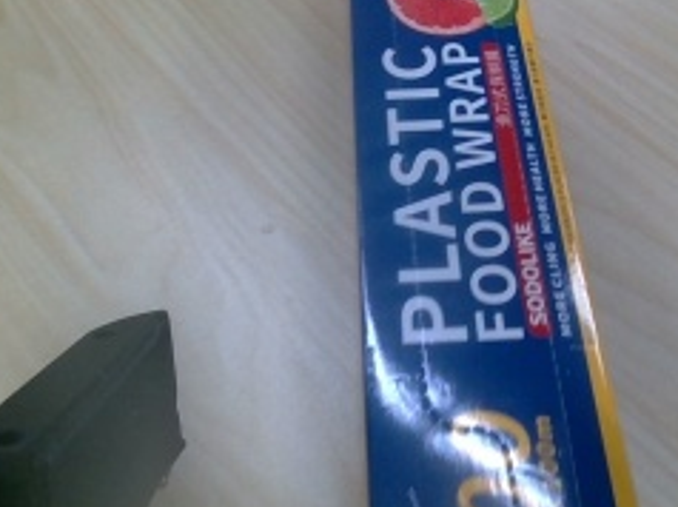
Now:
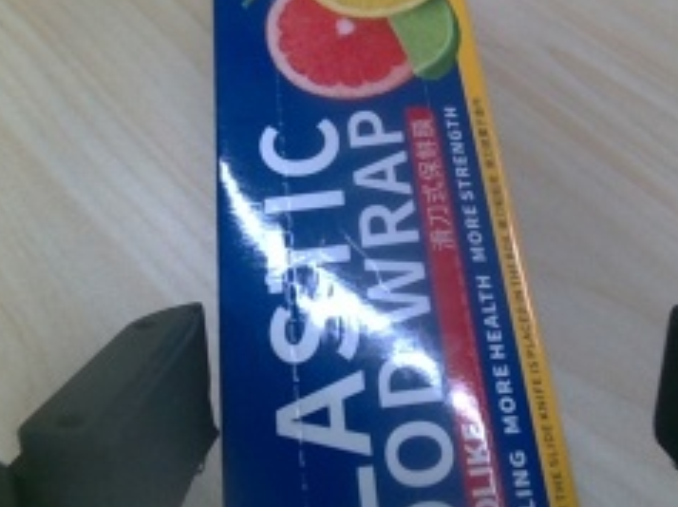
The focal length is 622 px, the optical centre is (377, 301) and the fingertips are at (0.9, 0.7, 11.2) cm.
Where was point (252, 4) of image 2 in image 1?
out of view
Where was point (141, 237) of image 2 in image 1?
[262, 151]
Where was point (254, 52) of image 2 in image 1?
[378, 3]
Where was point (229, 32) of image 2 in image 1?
out of view
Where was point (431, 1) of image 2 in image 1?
out of view
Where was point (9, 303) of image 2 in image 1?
[162, 190]
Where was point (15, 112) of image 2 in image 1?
[167, 59]
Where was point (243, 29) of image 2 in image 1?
out of view
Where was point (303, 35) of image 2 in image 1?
out of view
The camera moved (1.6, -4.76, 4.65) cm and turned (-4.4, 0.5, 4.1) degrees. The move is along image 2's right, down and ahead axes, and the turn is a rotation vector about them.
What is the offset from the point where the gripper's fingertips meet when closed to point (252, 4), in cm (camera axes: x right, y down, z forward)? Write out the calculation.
Match in image 1: out of view, so can't triangulate
Estimated depth ≈ 12.2 cm
Right of the camera = (x − centre x) × depth ÷ focal length = (252 − 377) × 12.2 ÷ 622 = -2.5 cm
Down from the camera = (y − centre y) × depth ÷ focal length = (4 − 301) × 12.2 ÷ 622 = -5.8 cm
From the fingertips = (right, down, depth) − fingertips = (-2.5, -5.8, 12.2) − (0.9, 0.7, 11.2) = (-3.4, -6.5, 1.0) cm
Between the fingers? no
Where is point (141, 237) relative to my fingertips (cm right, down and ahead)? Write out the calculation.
Match in image 1: (262, 151)
Lens distortion: small
With the camera's turn undone = (262, 151) rotated by (4.4, -0.5, -4.1) degrees = (241, 108)
Disparity in y = 108 − 237 = -129 px
Pixels from centre = 108 − 301 = -193 px
Depth = (focal length × move down − pixels from centre × move ahead) ÷ disparity = (622 × (-4.76) − (-193) × 4.65) ÷ (-129) = (-2960.72 − (-897.45)) ÷ (-129) = -2063.27 ÷ (-129) = 16.0 cm
Right of the camera = (x − centre x) × depth ÷ focal length = (141 − 377) × 16.0 ÷ 622 = -6.1 cm
Down from the camera = (y − centre y) × depth ÷ focal length = (237 − 301) × 16.0 ÷ 622 = -1.6 cm
From the fingertips = (right, down, depth) − fingertips = (-6.1, -1.6, 16.0) − (0.9, 0.7, 11.2) = (-7.0, -2.3, 4.8) cm
Between the fingers? no
